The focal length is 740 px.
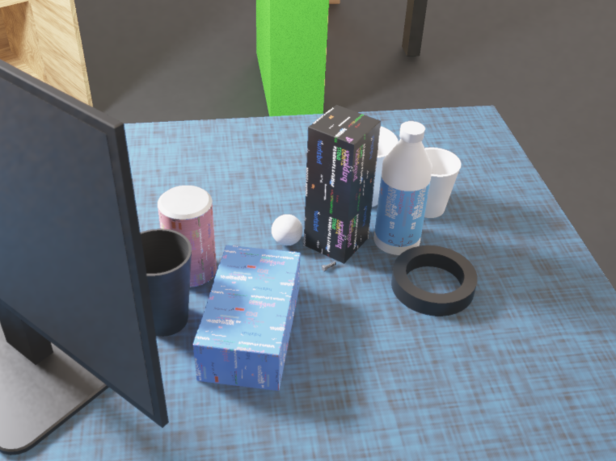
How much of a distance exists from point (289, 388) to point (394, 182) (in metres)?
0.296

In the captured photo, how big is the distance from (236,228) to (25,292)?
15.26 inches

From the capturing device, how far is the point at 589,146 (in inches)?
93.85

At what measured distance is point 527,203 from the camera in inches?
44.21

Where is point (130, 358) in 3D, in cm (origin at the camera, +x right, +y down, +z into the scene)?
(-15.2, 10.9, 63.4)

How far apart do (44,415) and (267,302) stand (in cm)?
27.0

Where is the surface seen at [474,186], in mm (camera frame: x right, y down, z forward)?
(259, -68, 1152)

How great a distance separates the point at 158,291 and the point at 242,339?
0.366 ft

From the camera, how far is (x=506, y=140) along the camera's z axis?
1256mm

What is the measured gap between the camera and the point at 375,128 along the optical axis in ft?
3.010

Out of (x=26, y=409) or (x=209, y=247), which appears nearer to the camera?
(x=26, y=409)

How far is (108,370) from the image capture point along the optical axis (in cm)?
68.0

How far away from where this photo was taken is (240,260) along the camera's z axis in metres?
0.913

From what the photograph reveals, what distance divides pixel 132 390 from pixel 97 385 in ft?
0.586

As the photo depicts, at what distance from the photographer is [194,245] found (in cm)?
91.4

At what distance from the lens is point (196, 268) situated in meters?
0.939

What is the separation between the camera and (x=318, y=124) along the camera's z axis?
911mm

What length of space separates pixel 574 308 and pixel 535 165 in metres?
1.419

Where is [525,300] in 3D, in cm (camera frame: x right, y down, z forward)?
(28.3, 9.2, 96.3)
